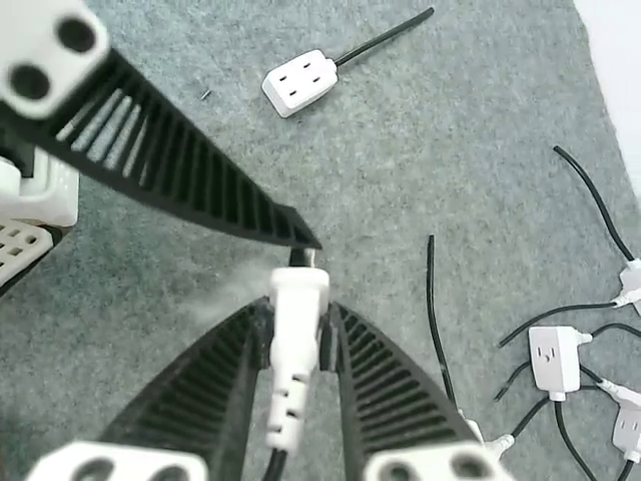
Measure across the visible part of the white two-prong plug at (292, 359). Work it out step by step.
Physical size ≈ 1.3 cm
Edge pixels: (269, 359), (318, 361)
Apparent size = √((318 - 269)² + (361 - 359)²) = 49 px
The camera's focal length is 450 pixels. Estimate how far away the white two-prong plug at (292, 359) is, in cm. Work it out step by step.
Depth = focal length · physical size / apparent size = 450 · 1.3 / 49 = 11.9 cm
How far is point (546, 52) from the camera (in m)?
0.457
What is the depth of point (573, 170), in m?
0.439
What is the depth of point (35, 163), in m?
0.174
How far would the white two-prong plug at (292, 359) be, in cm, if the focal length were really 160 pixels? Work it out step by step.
Depth = focal length · physical size / apparent size = 160 · 1.3 / 49 = 4.2 cm
